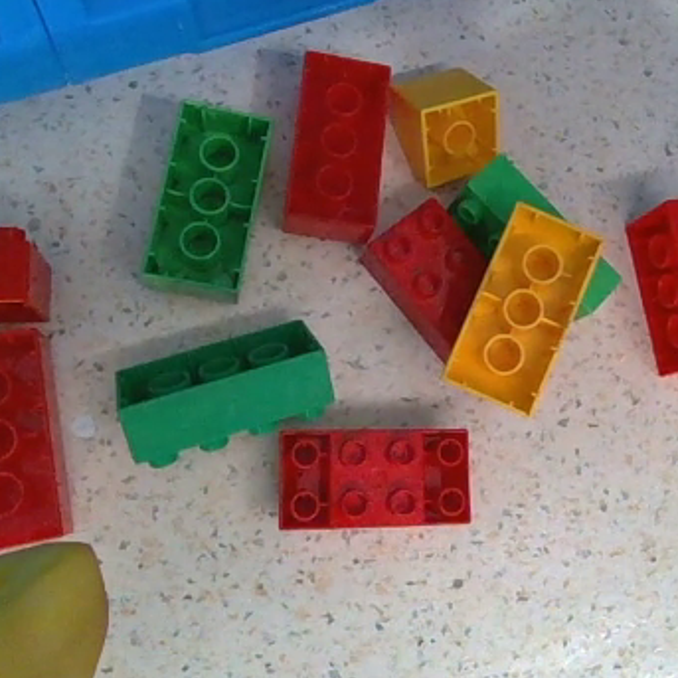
<question>Would the yellow brick seen at (542, 265) be too wide to fit between fingers spread 0.06 metres apart?</question>
<answer>no</answer>
<question>The yellow brick seen at (542, 265) stays put; if you carried the long green lego seen at (255, 380) there, would you move it right or left across the image?</question>
<answer>right</answer>
<question>For moving the yellow brick seen at (542, 265) to the long green lego seen at (255, 380), state the direction in the image: up or down.</question>
<answer>down</answer>
